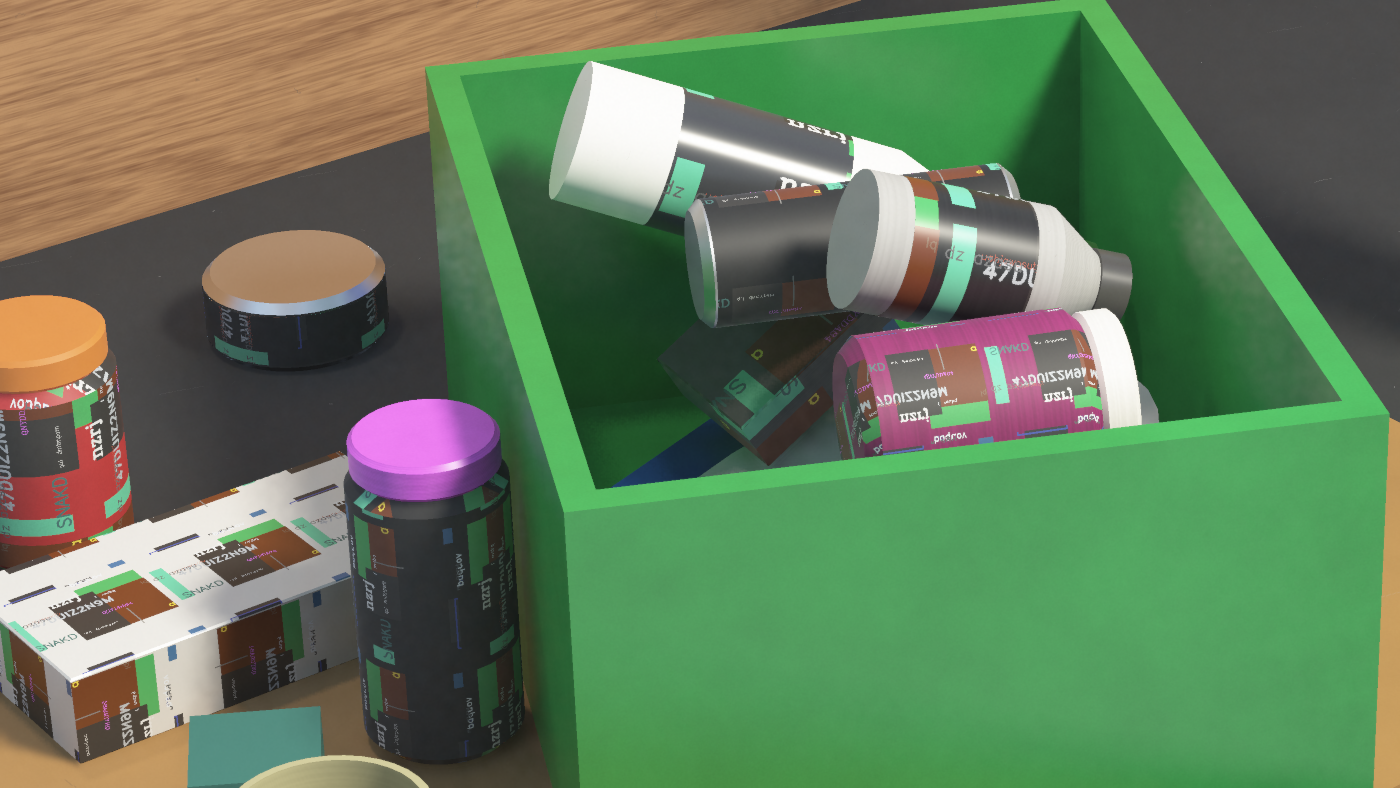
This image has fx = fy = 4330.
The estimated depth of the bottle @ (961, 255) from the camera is 168 cm.
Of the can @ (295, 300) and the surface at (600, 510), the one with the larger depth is the can @ (295, 300).
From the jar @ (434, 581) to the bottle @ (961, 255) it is 24 cm.
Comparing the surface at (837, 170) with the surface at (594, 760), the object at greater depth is the surface at (837, 170).
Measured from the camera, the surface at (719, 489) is 152 cm away.
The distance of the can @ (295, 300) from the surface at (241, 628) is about 29 cm.
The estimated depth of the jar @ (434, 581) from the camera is 164 cm.
